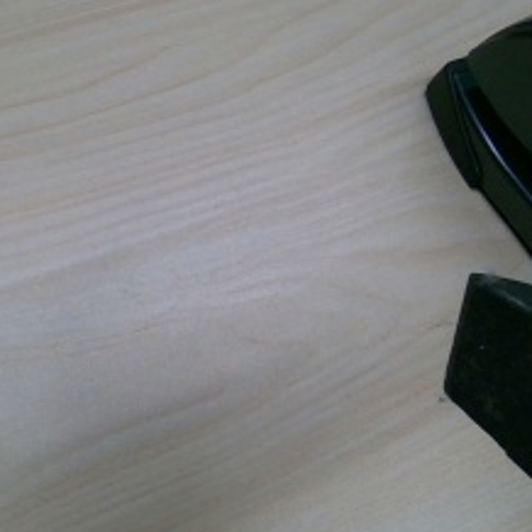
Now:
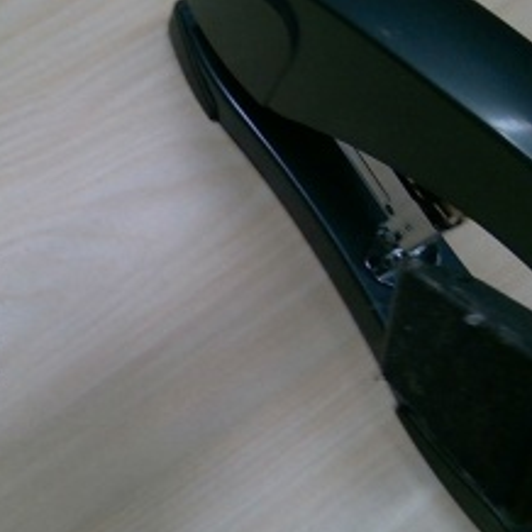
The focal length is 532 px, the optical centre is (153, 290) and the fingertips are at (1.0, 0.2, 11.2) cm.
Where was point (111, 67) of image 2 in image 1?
[365, 121]
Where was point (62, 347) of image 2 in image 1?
[309, 404]
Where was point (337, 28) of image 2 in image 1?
out of view
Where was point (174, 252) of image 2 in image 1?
[432, 321]
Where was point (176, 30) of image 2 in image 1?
[443, 92]
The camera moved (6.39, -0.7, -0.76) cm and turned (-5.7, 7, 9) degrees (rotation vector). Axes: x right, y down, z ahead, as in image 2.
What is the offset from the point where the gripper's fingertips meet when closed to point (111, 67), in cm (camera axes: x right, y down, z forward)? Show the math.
In image 1: (365, 121)
Lens distortion: small
Corrected for the turn = (365, 121) rotated by (5.7, -7, -9) degrees = (267, 42)
Shift in x = 267 − 111 = 156 px
Pixels from centre = 267 − 153 = 114 px
Depth = (focal length × move right − pixels from centre × move ahead) / shift = (532 × 6.39 − 114 × (-0.76)) / 156 = (3399.48 − (-86.64)) / 156 = 3486.12 / 156 = 22.3 cm
Right of the camera = (x − centre x) × depth / focal length = (111 − 153) × 22.3 / 532 = -1.8 cm
Down from the camera = (y − centre y) × depth / focal length = (67 − 290) × 22.3 / 532 = -9.3 cm
From the fingertips = (right, down, depth) − fingertips = (-1.8, -9.3, 22.3) − (1.0, 0.2, 11.2) = (-2.8, -9.5, 11.1) cm
Between the fingers? no
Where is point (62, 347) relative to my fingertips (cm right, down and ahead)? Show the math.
In image 1: (309, 404)
Lens distortion: small
Corrected for the turn = (309, 404) rotated by (5.7, -7, -9) degrees = (250, 328)
Shift in x = 250 − 62 = 188 px
Pixels from centre = 250 − 153 = 97 px
Depth = (focal length × move right − pixels from centre × move ahead) / shift = (532 × 6.39 − 97 × (-0.76)) / 188 = (3399.48 − (-73.72)) / 188 = 3473.2 / 188 = 18.5 cm
Right of the camera = (x − centre x) × depth / focal length = (62 − 153) × 18.5 / 532 = -3.2 cm
Down from the camera = (y − centre y) × depth / focal length = (347 − 290) × 18.5 / 532 = 2.0 cm
From the fingertips = (right, down, depth) − fingertips = (-3.2, 2.0, 18.5) − (1.0, 0.2, 11.2) = (-4.2, 1.8, 7.3) cm
Between the fingers? no
